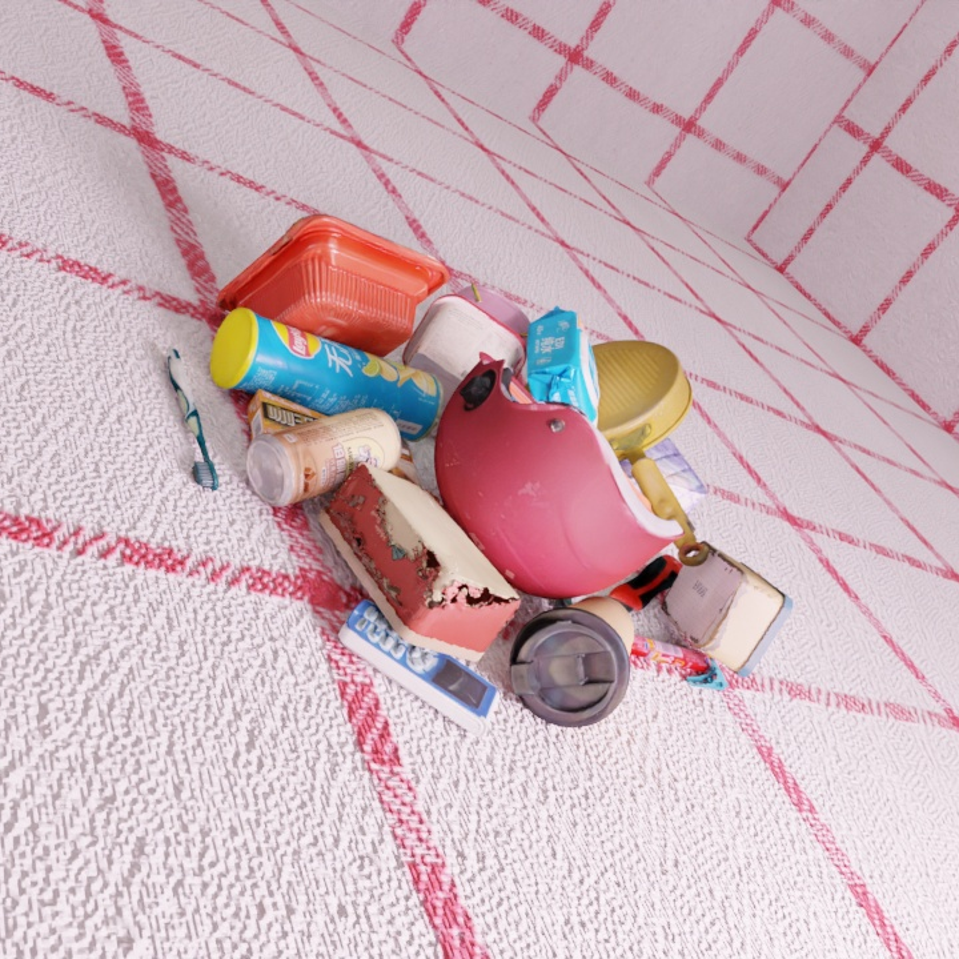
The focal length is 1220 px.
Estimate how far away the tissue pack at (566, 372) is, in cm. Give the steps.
Opposite edges: (573, 311), (589, 422)
Physical size ≈ 11.7 cm
Apparent size = √((589 − 573)² + (422 − 311)²) = 112 px
Distance = focal length × physical size ÷ apparent size = 1220 × 11.7 ÷ 112 = 127.4 cm
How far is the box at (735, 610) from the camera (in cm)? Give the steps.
Opposite edges: (674, 580), (773, 638)
Physical size ≈ 10.8 cm
Apparent size = √((773 − 674)² + (638 − 580)²) = 115 px
Distance = focal length × physical size ÷ apparent size = 1220 × 10.8 ÷ 115 = 114.6 cm
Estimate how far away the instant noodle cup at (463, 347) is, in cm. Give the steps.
Opposite edges: (407, 366), (519, 307)
Physical size ≈ 13.0 cm
Apparent size = √((519 − 407)² + (366 − 307)²) = 127 px
Distance = focal length × physical size ÷ apparent size = 1220 × 13.0 ÷ 127 = 124.9 cm
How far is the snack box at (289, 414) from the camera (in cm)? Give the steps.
Opposite edges: (246, 411), (413, 455)
Physical size ≈ 14.9 cm
Apparent size = √((413 − 246)² + (455 − 411)²) = 173 px
Distance = focal length × physical size ÷ apparent size = 1220 × 14.9 ÷ 173 = 105.1 cm
